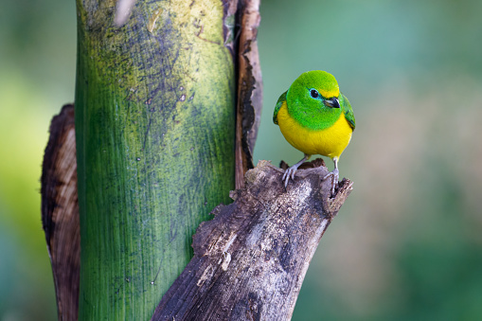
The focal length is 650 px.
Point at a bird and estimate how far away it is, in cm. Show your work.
Pixel: (315, 120)
Opposite edges: (310, 71), (331, 194)
Apparent size = sqrt((331 - 310)^2 + (194 - 71)^2) = 125 px
Actual size: about 7.8 cm
Distance from the camera = focal length * actual size / apparent size = 650 * 7.8 / 125 = 40.6 cm
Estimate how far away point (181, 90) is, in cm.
31.2
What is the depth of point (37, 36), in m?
0.527
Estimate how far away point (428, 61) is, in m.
0.542
